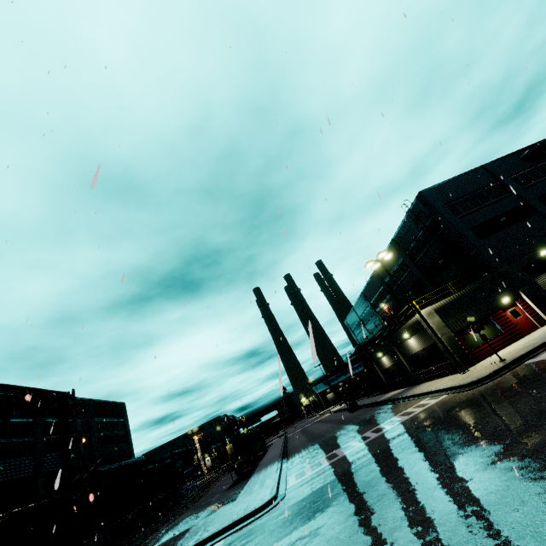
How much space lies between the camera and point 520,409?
847cm

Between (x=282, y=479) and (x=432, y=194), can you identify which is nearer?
(x=282, y=479)

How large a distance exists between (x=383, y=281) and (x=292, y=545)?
36799 millimetres

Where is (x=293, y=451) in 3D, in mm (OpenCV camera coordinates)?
(2057, 18341, 28016)

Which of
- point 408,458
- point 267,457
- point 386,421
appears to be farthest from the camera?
point 267,457

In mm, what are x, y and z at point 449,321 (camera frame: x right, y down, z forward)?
(13582, 3716, 21047)

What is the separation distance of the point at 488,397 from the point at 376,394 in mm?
34634

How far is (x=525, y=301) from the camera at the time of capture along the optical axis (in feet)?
70.5

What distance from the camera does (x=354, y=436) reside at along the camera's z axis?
60.9 feet

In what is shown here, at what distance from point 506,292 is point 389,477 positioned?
815 inches

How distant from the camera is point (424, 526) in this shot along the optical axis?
17.5 ft

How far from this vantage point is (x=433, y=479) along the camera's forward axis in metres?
6.96

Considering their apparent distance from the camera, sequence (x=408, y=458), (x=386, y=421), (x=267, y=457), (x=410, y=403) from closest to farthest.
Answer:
(x=408, y=458)
(x=386, y=421)
(x=410, y=403)
(x=267, y=457)

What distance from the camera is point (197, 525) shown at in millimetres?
15281

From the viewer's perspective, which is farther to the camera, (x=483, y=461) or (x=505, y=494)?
(x=483, y=461)

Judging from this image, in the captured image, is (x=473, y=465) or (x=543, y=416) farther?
(x=543, y=416)

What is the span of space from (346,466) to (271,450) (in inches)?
1265

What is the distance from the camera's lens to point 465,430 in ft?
30.0

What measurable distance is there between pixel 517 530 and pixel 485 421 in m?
5.91

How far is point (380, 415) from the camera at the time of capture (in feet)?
70.2

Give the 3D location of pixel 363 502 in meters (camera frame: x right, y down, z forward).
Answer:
(2.59, 6.55, 7.77)

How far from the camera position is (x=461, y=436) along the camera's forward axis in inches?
346

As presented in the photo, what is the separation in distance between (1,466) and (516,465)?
32191 mm
